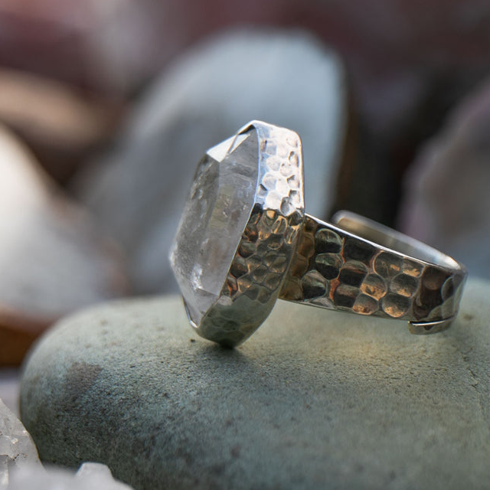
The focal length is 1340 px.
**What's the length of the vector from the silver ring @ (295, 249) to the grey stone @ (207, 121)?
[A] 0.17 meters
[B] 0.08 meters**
B

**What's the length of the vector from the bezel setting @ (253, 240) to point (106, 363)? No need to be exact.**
0.02 meters

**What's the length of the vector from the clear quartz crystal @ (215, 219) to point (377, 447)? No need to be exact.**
0.03 meters

